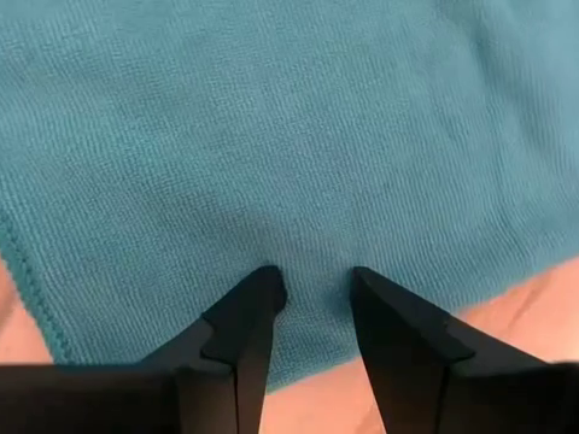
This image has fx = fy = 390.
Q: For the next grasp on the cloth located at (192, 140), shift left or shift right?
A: left
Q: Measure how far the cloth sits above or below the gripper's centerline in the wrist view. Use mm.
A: up 40
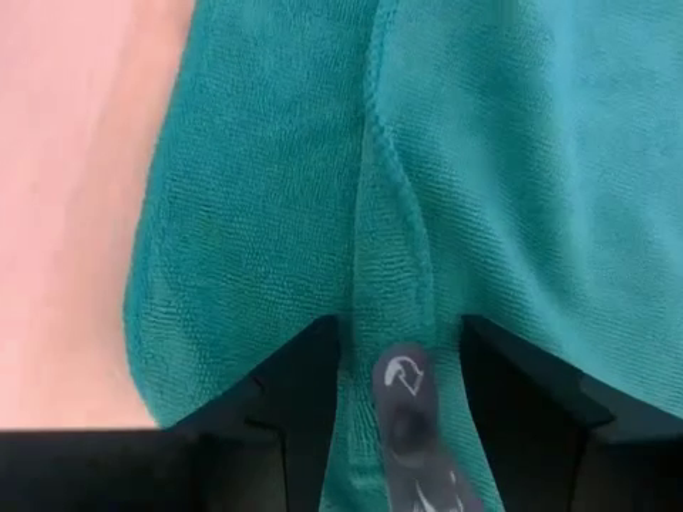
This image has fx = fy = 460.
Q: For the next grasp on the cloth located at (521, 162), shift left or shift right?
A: right
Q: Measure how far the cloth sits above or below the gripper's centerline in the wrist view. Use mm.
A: up 39
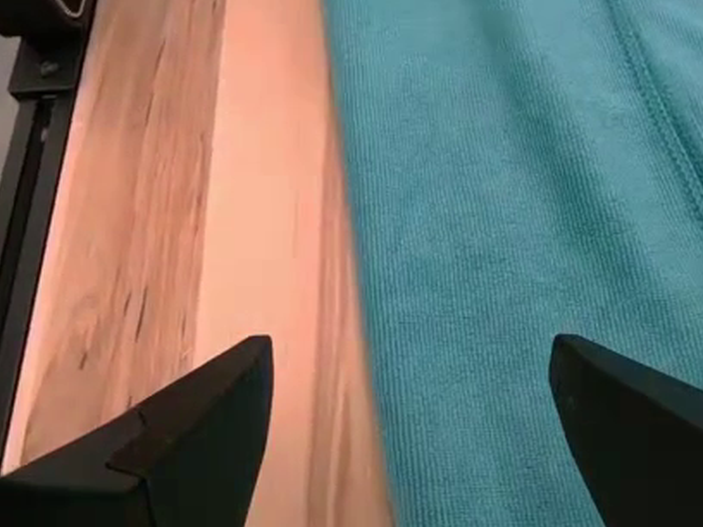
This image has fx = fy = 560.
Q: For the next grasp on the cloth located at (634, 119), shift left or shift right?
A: right
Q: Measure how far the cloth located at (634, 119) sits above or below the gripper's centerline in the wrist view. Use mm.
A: up 38
